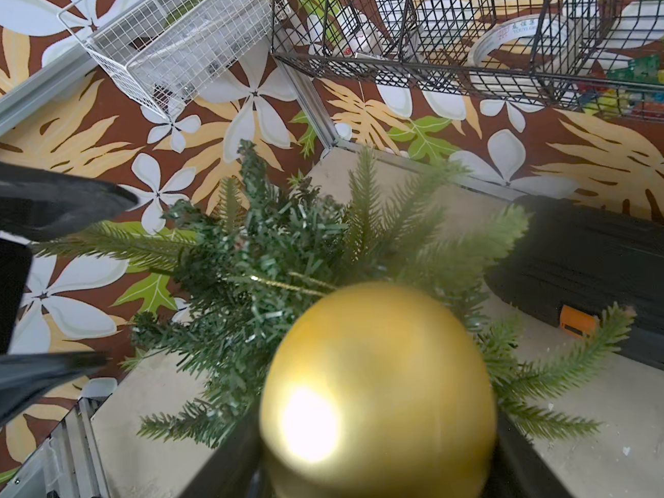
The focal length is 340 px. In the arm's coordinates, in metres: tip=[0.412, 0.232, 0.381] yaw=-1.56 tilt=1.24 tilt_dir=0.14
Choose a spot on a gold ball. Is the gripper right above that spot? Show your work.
Gold ball: pixel (378, 402)
Going straight down, the gripper lands at: (374, 414)
Error right in the picture ~ 0.012 m
Error up in the picture ~ -0.007 m (measured parallel to the ground, though from here the point appears above the landing spot)
Picture right, in the arm's axes = (cos(yaw), sin(yaw)) = (cos(-1.56), sin(-1.56)) = (0.011, -1.000)
Picture up, in the arm's axes = (-sin(yaw), cos(yaw)) = (1.000, 0.011)
Move = error right * picture right + error up * picture up = 0.012 * (0.011, -1.000) + (-0.007) * (1.000, 0.011) = (-0.007, -0.012) m
Goal = tip + move = (0.412, 0.232) + (-0.007, -0.012) = (0.405, 0.220) m
Length of the move = sqrt((-0.007)**2 + (-0.012)**2) = 0.014 m
Lined up (within 0.02 m)? 0.014 < 0.02, so yes
